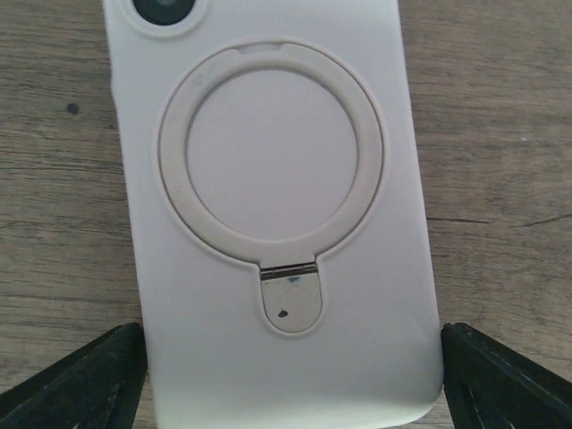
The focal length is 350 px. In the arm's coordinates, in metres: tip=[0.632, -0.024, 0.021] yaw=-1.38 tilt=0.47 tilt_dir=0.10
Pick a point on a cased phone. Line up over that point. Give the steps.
Cased phone: at (277, 212)
Spot straight below the gripper: (291, 345)
Error right in the image ≈ -0.003 m
Error up in the image ≈ 0.035 m
Image right, in the arm's axes = (cos(yaw), sin(yaw)) = (cos(-1.38), sin(-1.38)) = (0.190, -0.982)
Image up, in the arm's axes = (-sin(yaw), cos(yaw)) = (0.982, 0.190)
Move = error right · image right + error up · image up = -0.003 · (0.190, -0.982) + 0.035 · (0.982, 0.190) = (0.034, 0.010) m
New position = tip + move = (0.632, -0.024) + (0.034, 0.010) = (0.666, -0.014) m
Distance to move = √(0.034² + 0.010²) = 0.035 m
Lined up to begin with (within 0.02 m)? 0.035 ≥ 0.02, so no
